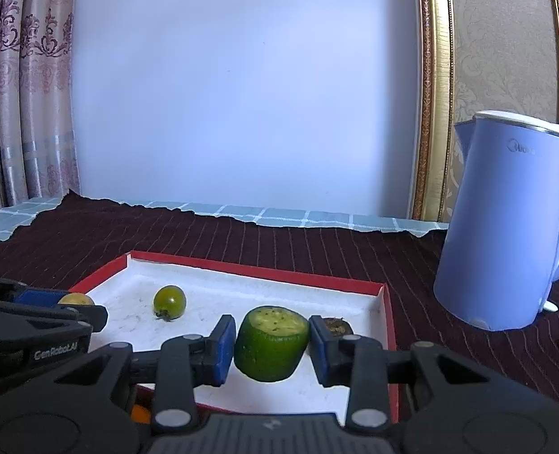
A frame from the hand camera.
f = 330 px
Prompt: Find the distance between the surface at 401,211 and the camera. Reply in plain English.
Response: The camera sees the surface at 401,211 at a depth of 85.5 cm.

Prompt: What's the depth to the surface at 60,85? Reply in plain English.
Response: The surface at 60,85 lies at roughly 102.8 cm from the camera.

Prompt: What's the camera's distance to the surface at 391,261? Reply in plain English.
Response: The z-distance from the camera to the surface at 391,261 is 46.5 cm.

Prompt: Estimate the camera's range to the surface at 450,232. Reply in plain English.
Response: The photo places the surface at 450,232 at a depth of 36.2 cm.

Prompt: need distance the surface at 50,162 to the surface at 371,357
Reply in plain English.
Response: The estimated distance from the surface at 371,357 to the surface at 50,162 is 139.2 cm.

